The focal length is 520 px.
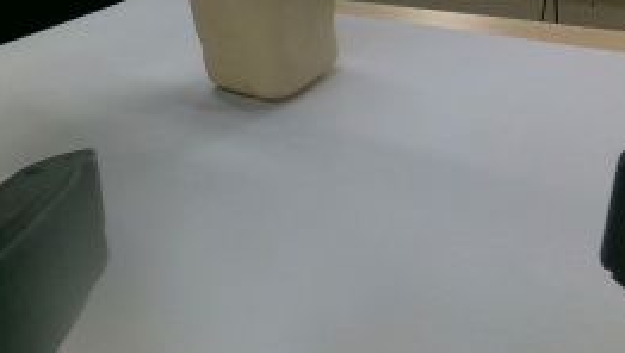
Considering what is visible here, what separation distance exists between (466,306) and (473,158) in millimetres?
100

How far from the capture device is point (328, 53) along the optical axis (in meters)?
0.368

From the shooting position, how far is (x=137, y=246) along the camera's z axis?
24.7 centimetres

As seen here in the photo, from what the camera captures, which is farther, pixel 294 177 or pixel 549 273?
pixel 294 177

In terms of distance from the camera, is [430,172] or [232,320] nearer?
[232,320]

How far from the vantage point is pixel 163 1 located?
620mm

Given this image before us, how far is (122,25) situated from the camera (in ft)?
1.817

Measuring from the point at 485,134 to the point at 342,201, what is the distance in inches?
3.83

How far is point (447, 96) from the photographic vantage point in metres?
0.336

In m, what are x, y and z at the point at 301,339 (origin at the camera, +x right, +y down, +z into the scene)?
(-0.004, 0.059, 0.195)

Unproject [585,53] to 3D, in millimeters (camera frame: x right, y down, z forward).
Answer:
(196, -89, 367)

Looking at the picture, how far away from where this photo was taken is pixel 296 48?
0.340 m

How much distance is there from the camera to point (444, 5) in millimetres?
1520

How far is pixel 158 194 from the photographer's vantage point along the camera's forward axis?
0.280 m

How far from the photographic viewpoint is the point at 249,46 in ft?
1.088

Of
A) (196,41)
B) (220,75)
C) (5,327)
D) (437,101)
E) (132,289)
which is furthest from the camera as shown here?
(196,41)

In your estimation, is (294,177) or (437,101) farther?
(437,101)

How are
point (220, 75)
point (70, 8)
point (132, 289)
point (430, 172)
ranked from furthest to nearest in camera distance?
point (70, 8)
point (220, 75)
point (430, 172)
point (132, 289)

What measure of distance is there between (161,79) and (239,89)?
0.284ft

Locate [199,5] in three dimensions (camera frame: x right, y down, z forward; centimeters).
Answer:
(-7.6, -11.5, 33.9)

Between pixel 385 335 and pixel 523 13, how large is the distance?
143.1cm

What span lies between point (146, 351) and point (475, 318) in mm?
122

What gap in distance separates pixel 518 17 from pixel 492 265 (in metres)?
1.390
